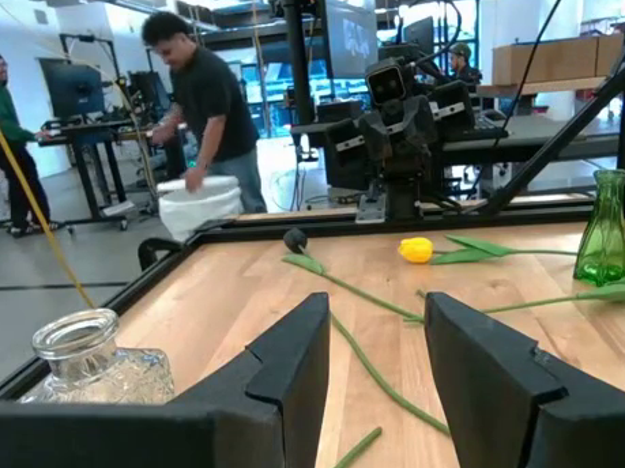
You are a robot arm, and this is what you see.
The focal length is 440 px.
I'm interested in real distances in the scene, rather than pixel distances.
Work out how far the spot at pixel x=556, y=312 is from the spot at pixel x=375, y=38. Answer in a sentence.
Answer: The actual distance between the spot at pixel x=556, y=312 and the spot at pixel x=375, y=38 is close to 126 cm.
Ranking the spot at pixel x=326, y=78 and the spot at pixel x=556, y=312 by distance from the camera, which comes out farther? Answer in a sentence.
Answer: Of the pair the spot at pixel x=326, y=78 and the spot at pixel x=556, y=312, the one farther out is the spot at pixel x=326, y=78.
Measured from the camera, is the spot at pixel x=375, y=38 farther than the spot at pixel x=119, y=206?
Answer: no
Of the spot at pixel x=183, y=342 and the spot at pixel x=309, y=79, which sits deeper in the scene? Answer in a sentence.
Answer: Depth comparison of the spot at pixel x=183, y=342 and the spot at pixel x=309, y=79: the farther is the spot at pixel x=309, y=79.
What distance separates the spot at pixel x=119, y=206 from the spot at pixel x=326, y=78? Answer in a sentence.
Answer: The actual distance between the spot at pixel x=119, y=206 and the spot at pixel x=326, y=78 is close to 380 cm.
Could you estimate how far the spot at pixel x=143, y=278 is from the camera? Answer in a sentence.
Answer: The distance between the lens and the spot at pixel x=143, y=278 is 64 cm.
